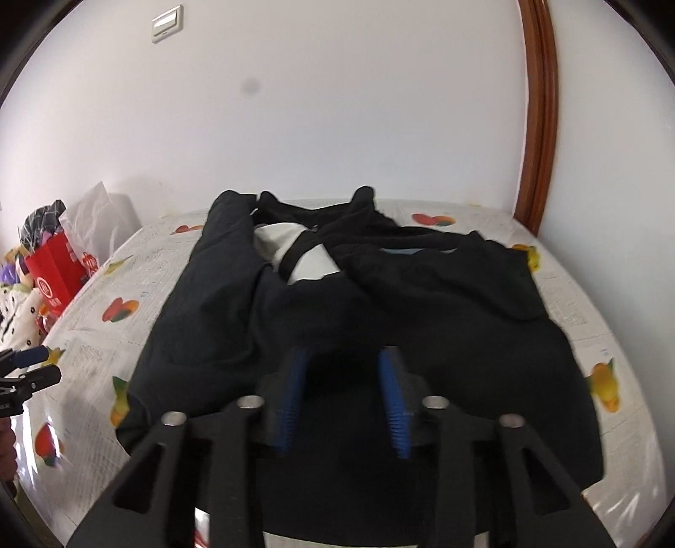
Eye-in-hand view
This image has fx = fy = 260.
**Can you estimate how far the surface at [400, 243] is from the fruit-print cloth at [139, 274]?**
425 millimeters

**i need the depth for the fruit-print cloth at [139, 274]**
353 millimeters

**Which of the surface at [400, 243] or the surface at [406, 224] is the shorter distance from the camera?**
the surface at [400, 243]

